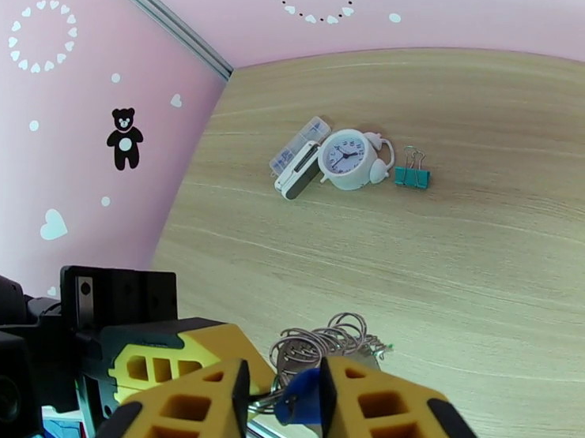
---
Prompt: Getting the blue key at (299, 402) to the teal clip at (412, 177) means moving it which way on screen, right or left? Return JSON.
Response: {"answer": "right"}

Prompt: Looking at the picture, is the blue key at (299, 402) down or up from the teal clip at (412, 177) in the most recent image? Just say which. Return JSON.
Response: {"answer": "down"}

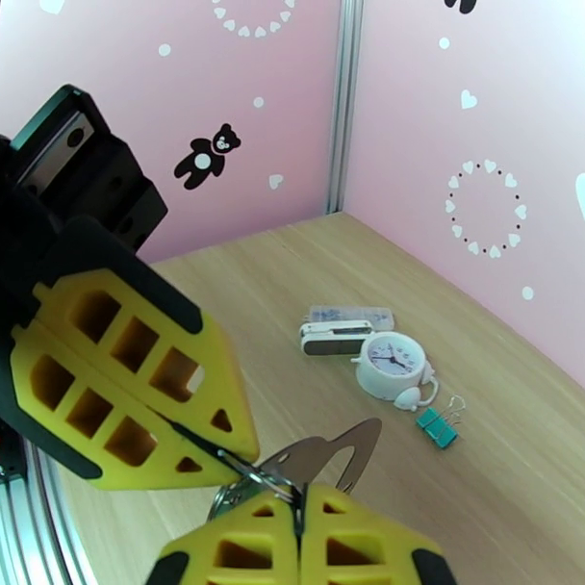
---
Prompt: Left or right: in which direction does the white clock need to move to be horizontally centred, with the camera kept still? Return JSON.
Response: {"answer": "left"}

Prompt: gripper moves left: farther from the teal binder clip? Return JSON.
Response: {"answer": true}

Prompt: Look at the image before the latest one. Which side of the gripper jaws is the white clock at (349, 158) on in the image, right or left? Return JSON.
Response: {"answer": "right"}

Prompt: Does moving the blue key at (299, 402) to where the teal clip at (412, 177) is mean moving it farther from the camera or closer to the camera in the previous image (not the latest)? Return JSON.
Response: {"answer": "farther"}

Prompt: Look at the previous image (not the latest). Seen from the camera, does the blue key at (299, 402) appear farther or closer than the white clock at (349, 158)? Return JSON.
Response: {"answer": "closer"}

